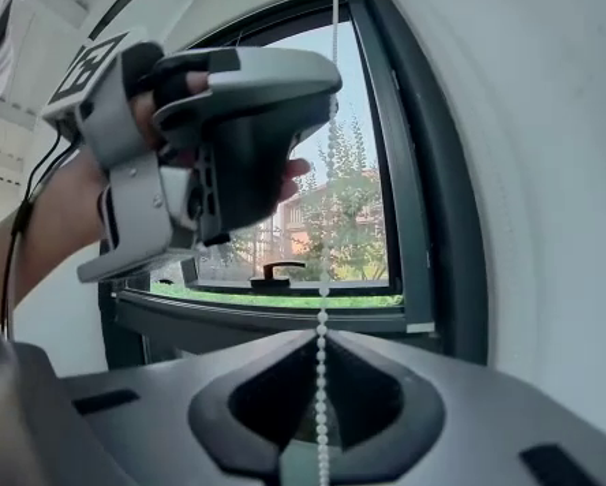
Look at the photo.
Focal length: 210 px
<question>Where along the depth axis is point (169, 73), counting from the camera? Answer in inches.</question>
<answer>The camera is 3.8 in from point (169, 73).</answer>
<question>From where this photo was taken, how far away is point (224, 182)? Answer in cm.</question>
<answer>The camera is 13.4 cm from point (224, 182).</answer>
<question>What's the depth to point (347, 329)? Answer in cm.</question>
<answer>Around 23.7 cm.</answer>
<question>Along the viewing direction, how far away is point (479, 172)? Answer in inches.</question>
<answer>Close to 6.0 in.</answer>
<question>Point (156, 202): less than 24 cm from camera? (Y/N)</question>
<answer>Y.</answer>
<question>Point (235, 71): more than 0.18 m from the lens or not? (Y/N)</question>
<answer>N.</answer>
